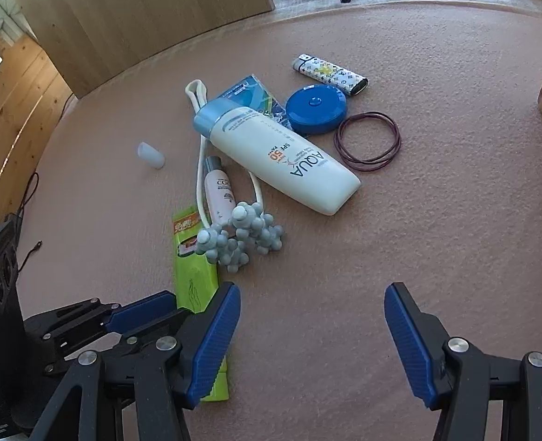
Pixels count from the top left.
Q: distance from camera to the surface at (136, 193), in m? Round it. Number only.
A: 0.29
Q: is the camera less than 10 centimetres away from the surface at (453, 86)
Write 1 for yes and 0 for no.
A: 0
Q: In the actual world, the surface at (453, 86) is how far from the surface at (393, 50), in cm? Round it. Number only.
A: 7
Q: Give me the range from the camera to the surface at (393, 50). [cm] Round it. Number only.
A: 22
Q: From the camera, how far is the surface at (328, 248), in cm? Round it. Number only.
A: 18
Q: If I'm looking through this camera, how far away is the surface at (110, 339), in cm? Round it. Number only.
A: 23
